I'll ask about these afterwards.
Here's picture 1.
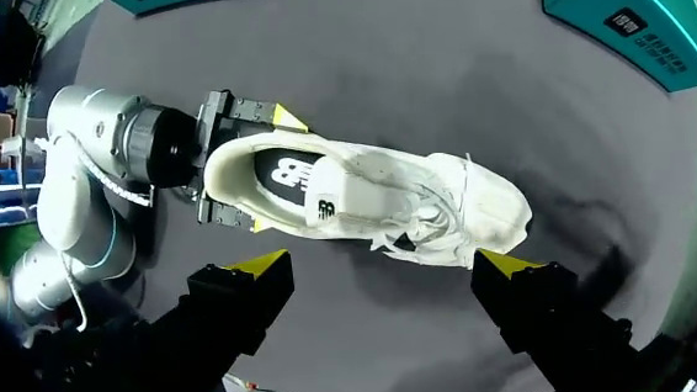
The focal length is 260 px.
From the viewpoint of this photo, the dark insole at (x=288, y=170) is 23.1 cm away.
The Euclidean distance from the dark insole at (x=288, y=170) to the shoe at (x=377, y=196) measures 9.7 cm.
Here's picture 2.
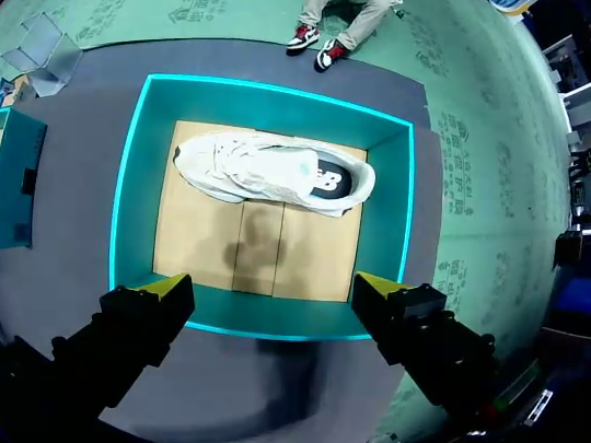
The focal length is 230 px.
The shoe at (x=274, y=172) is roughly 8.9 cm across.
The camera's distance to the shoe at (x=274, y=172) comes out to 29.6 cm.
